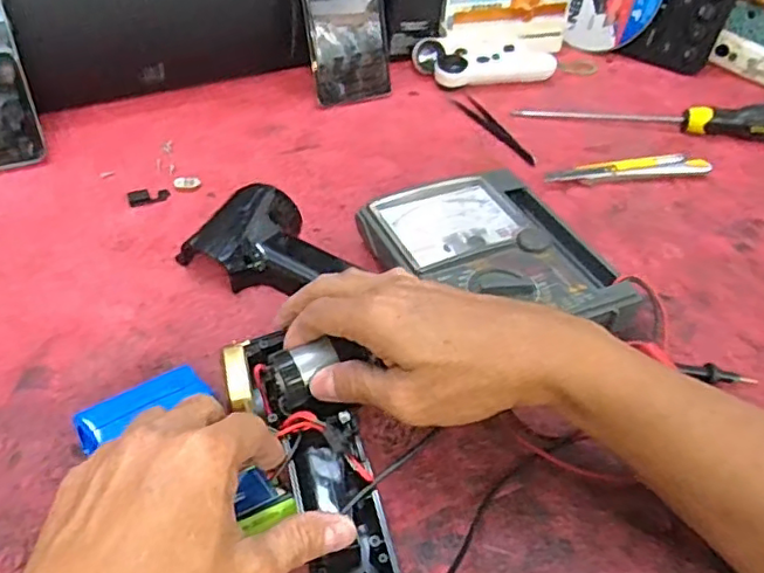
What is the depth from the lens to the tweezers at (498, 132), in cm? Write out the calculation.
Edges: (456, 98), (535, 166)
True size parallel to the image plane ≈ 9.0 cm
Size in pixels = √((535 - 456)² + (166 - 98)²) = 104 px
Focal length ≈ 670 px
Depth = focal length · true size / size in pixels = 670 · 9.0 / 104 = 58.0 cm
